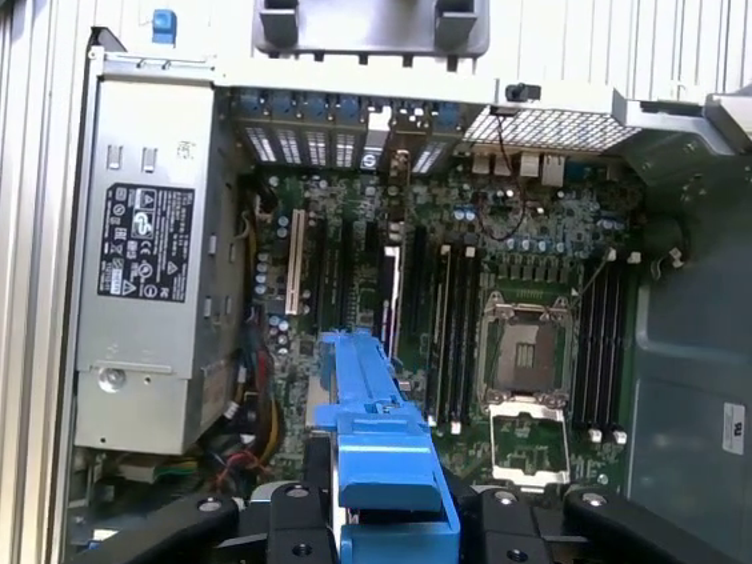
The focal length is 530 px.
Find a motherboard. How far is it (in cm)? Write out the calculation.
Pixel: (492, 280)
Endpoints: (259, 311), (632, 329)
Span in pixels = sqrt((632 - 259)**2 + (329 - 311)**2) = 373 px
Actual span ~ 31.4 cm
Distance from the camera = focal length * actual span / span in pixels = 530 * 31.4 / 373 = 44.6 cm
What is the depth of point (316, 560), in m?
0.092
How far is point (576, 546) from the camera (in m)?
0.111
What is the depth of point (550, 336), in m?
0.442
